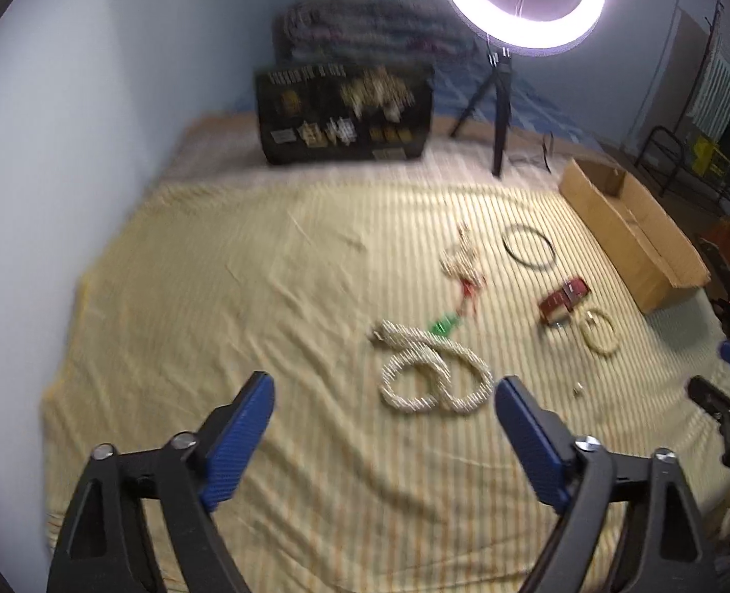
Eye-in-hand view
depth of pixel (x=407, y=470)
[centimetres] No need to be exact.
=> 20 cm
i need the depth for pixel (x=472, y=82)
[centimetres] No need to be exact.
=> 82 cm
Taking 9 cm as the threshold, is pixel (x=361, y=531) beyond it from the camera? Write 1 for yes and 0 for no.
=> 1
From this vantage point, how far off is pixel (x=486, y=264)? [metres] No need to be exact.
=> 0.31 m
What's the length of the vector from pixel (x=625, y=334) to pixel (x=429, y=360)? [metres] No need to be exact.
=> 0.24 m
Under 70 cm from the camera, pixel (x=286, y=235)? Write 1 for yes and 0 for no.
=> 1
